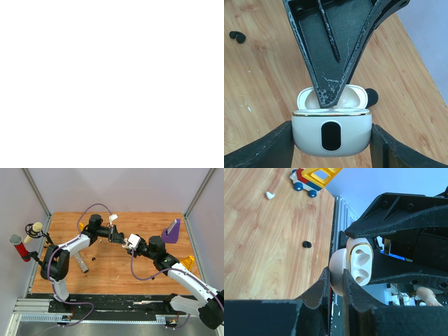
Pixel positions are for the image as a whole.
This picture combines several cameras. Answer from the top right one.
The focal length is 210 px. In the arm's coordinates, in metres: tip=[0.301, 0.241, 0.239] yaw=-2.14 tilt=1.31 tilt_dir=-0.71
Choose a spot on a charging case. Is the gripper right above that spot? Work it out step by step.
Charging case: pixel (345, 140)
Where the gripper would land: (331, 128)
Error right in the image ≈ 0.000 m
Error up in the image ≈ -0.013 m
Image right, in the arm's axes = (cos(yaw), sin(yaw)) = (cos(-2.14), sin(-2.14)) = (-0.539, -0.842)
Image up, in the arm's axes = (-sin(yaw), cos(yaw)) = (0.842, -0.539)
Move = error right · image right + error up · image up = 0.000 · (-0.539, -0.842) + (-0.013) · (0.842, -0.539) = (-0.011, 0.007) m
Goal = tip + move = (0.301, 0.241) + (-0.011, 0.007) = (0.290, 0.248) m
Length of the move = √((-0.011)² + 0.007²) = 0.013 m
Lined up (within 0.02 m)? 0.013 < 0.02, so yes
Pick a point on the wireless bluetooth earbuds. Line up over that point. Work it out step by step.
Wireless bluetooth earbuds: pixel (237, 36)
Where the gripper would land: (331, 128)
Error right in the image ≈ -0.092 m
Error up in the image ≈ 0.211 m
Image right, in the arm's axes = (cos(yaw), sin(yaw)) = (cos(-2.14), sin(-2.14)) = (-0.539, -0.842)
Image up, in the arm's axes = (-sin(yaw), cos(yaw)) = (0.842, -0.539)
Move = error right · image right + error up · image up = -0.092 · (-0.539, -0.842) + 0.211 · (0.842, -0.539) = (0.227, -0.036) m
Goal = tip + move = (0.301, 0.241) + (0.227, -0.036) = (0.528, 0.205) m
Length of the move = √(0.227² + (-0.036)²) = 0.230 m
Already lined up (within 0.02 m)? 0.230 ≥ 0.02, so no
